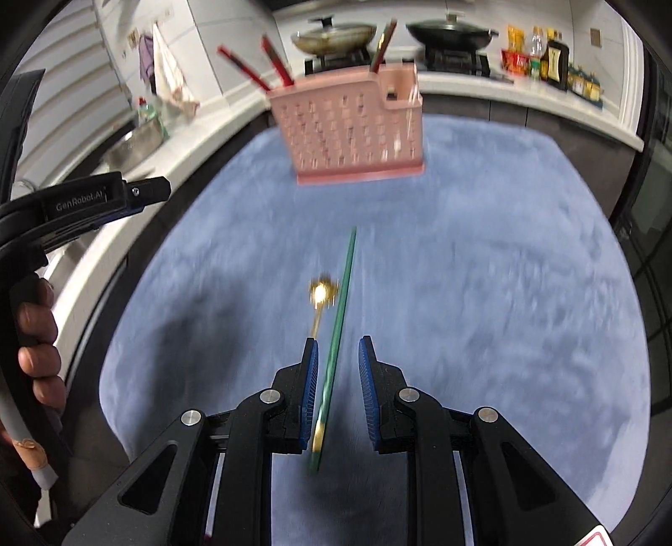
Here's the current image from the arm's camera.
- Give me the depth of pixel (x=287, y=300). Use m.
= 0.251
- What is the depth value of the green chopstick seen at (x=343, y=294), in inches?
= 9.5
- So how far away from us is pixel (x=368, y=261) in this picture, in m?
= 0.259
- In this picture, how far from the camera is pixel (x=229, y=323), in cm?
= 25.1
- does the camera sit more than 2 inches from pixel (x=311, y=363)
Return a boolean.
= True
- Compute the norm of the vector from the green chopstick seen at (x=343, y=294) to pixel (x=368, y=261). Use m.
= 0.045
